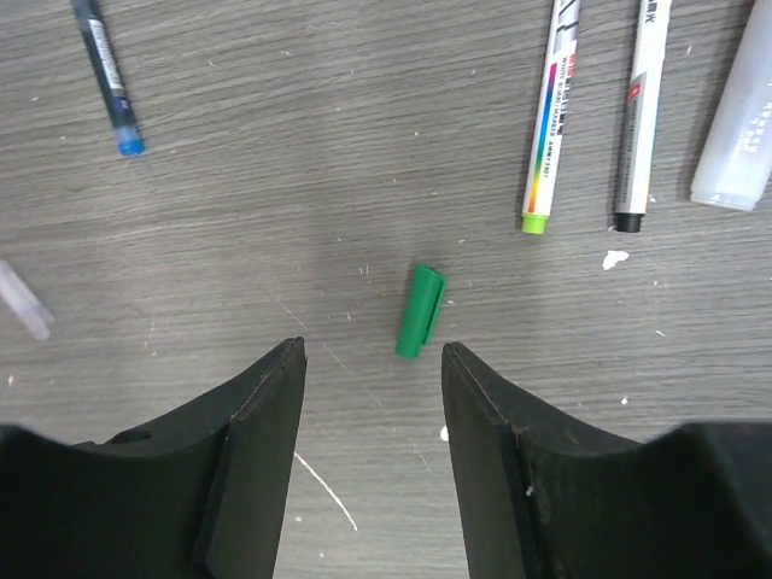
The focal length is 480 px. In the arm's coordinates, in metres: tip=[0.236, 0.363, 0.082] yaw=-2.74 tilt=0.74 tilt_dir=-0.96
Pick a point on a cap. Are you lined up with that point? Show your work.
Cap: at (427, 292)
Where the gripper would land if lowered straight down: (400, 315)
Offset right in the picture ≈ 0.011 m
Offset up in the picture ≈ 0.011 m
Picture right, in the arm's axes = (cos(yaw), sin(yaw)) = (cos(-2.74), sin(-2.74)) = (-0.920, -0.391)
Picture up, in the arm's axes = (-sin(yaw), cos(yaw)) = (0.391, -0.920)
Move = offset right * picture right + offset up * picture up = 0.011 * (-0.920, -0.391) + 0.011 * (0.391, -0.920) = (-0.006, -0.014) m
New position = tip + move = (0.236, 0.363) + (-0.006, -0.014) = (0.230, 0.349) m
Distance to move = sqrt((-0.006)^2 + (-0.014)^2) = 0.015 m
Lined up (within 0.02 m)? 0.015 < 0.02, so yes
